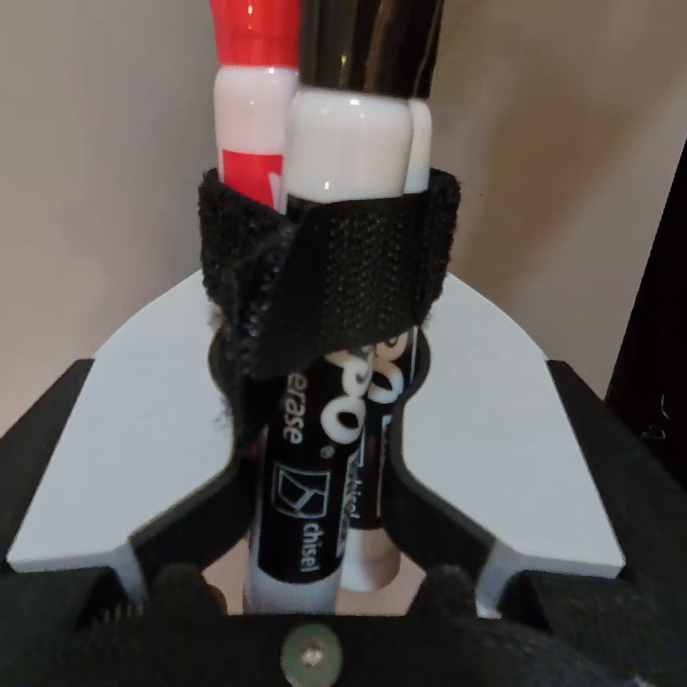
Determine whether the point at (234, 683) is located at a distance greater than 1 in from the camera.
yep
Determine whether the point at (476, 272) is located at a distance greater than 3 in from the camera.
yep
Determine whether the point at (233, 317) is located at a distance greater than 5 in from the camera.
nope
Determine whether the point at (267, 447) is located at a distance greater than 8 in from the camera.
nope
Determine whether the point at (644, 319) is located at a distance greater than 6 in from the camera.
yep
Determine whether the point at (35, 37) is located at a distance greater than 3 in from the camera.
yep
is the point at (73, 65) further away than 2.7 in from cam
yep
